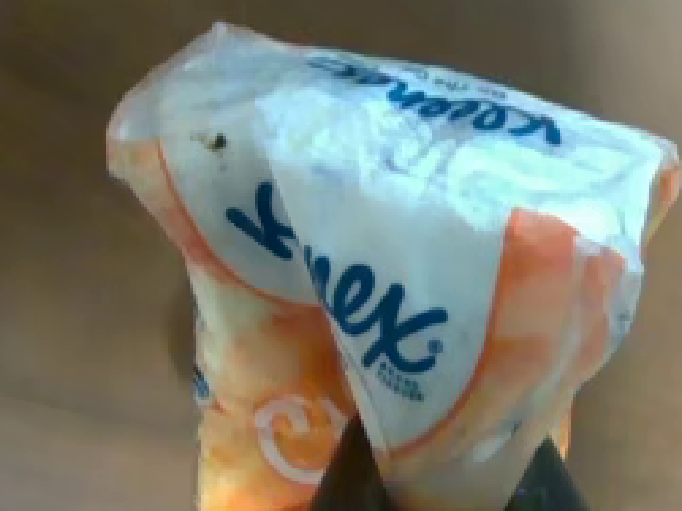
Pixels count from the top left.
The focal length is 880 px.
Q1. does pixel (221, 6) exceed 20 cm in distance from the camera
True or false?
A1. false

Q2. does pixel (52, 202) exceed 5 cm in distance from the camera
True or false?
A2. true

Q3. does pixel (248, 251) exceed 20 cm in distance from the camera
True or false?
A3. false

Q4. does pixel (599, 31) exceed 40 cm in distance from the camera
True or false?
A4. false

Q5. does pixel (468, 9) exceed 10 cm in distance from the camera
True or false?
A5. true

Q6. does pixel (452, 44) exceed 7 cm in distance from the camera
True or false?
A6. true

